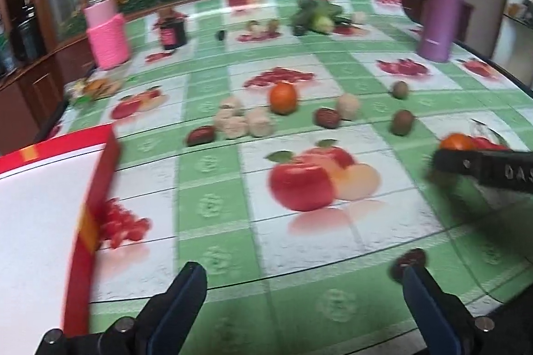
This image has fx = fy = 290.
Judging by the image, how wide do you think the orange seen at column 283, row 96 is?
=> 1.1 in
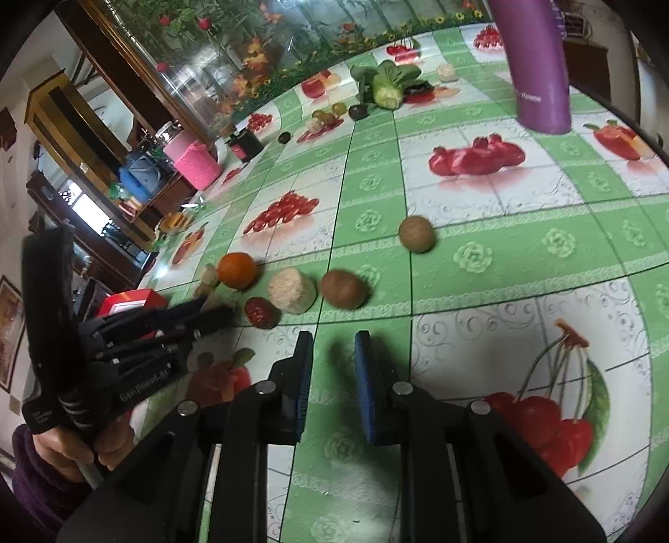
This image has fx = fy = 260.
Judging by the image, how wide do you think the brown round fruit seen at column 417, row 234 is?
=> 0.9 in
